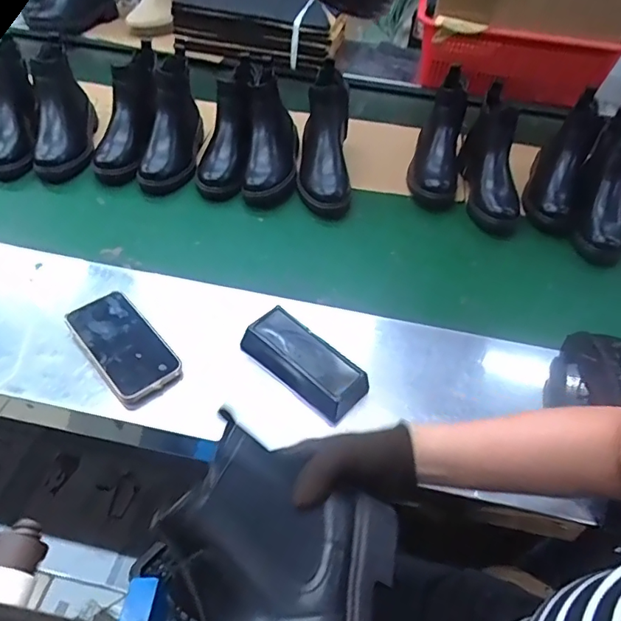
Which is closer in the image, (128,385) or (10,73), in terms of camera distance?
(128,385)

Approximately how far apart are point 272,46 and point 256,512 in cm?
110.0

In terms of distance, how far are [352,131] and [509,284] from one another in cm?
48.0

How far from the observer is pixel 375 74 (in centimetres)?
117.4

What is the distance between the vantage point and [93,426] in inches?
23.31

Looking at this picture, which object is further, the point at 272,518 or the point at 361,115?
the point at 361,115

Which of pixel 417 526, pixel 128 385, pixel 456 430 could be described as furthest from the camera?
pixel 417 526

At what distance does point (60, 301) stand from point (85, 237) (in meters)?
0.189

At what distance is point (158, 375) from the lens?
1.939 feet

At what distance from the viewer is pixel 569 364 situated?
62.4 centimetres

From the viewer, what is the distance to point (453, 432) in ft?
1.427

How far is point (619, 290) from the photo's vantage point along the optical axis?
832 mm

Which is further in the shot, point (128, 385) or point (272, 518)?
point (128, 385)

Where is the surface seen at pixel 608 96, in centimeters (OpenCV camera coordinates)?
(74.3, -53.5, 125.0)

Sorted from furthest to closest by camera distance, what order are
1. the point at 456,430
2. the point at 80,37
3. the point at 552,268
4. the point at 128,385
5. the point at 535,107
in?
the point at 80,37
the point at 535,107
the point at 552,268
the point at 128,385
the point at 456,430

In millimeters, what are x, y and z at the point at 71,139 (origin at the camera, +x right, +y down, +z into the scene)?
(-440, -315, 921)

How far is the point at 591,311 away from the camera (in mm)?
846

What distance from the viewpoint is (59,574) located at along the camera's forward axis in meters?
1.119

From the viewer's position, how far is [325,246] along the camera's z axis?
2.835 feet

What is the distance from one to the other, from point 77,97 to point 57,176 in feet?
0.541

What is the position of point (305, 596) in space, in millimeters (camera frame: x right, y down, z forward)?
(-3, 189, 332)

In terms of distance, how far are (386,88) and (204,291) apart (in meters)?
0.768

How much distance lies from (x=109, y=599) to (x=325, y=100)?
112.1cm
